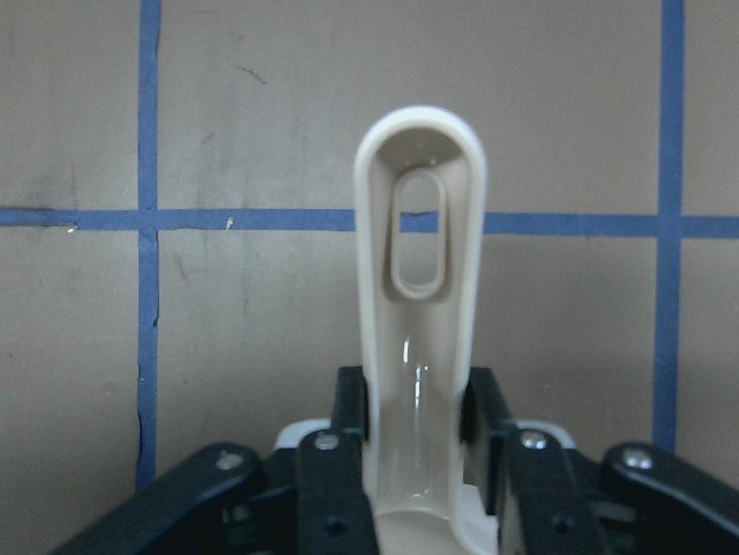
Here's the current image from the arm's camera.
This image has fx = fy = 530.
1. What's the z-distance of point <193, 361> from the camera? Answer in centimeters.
Point <193, 361> sits about 25.2 centimeters away.
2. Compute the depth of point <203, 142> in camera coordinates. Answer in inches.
Roughly 10.0 inches.
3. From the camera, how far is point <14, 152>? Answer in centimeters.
Its depth is about 26.8 centimeters.
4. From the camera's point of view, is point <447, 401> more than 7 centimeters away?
yes
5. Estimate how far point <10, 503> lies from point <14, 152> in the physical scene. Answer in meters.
Looks like 0.175 meters.
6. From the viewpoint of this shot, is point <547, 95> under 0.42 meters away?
yes
